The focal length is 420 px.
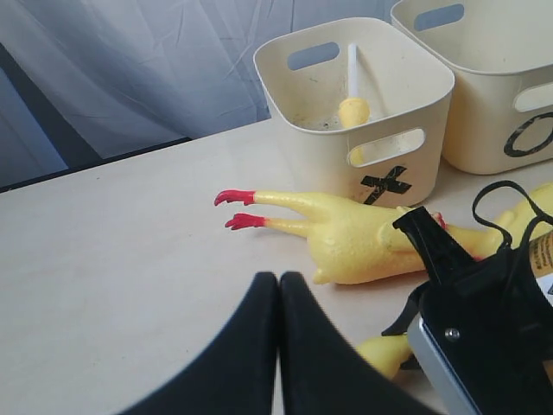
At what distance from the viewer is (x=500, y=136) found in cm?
46.4

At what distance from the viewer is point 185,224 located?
54.5 centimetres

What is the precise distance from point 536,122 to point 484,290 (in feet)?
1.045

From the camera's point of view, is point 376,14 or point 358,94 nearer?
point 358,94

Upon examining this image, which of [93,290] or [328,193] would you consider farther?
[93,290]

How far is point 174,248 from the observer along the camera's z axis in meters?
0.518

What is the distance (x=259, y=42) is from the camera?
763 mm

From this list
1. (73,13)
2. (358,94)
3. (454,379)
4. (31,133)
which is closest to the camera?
(454,379)

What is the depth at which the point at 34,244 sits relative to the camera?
570mm

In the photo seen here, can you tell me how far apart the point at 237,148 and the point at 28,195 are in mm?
326

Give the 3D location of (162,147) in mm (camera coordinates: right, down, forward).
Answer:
(-267, -96, 1009)

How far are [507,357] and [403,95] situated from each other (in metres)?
0.395

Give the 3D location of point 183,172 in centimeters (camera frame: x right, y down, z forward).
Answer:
(-13.6, -2.3, 62.8)

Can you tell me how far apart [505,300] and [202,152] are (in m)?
0.509

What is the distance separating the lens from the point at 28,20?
2.458 ft

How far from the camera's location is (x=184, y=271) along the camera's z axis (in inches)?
19.20

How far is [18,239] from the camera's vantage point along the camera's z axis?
1.915 feet

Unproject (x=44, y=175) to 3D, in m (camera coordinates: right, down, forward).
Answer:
(-0.574, -0.032, 1.067)

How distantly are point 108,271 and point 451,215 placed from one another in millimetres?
403

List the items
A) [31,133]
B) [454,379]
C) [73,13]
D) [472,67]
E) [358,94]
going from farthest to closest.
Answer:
[31,133], [73,13], [472,67], [358,94], [454,379]

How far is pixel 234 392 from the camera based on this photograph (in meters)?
0.063

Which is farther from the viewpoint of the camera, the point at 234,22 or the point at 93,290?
the point at 234,22

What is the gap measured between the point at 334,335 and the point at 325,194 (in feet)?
1.108
